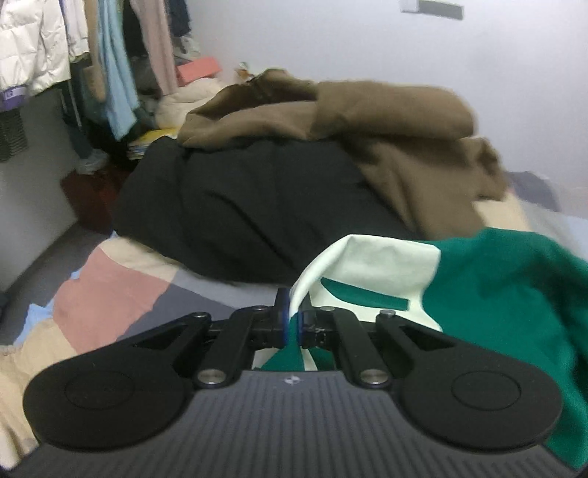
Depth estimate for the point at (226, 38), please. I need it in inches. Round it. 53 in
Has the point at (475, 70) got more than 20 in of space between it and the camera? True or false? true
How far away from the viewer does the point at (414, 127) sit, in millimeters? 319 mm
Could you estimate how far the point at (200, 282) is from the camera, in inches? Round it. 14 in
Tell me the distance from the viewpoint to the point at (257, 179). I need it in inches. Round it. 12 in
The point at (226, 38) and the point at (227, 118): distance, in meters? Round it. 1.49 m
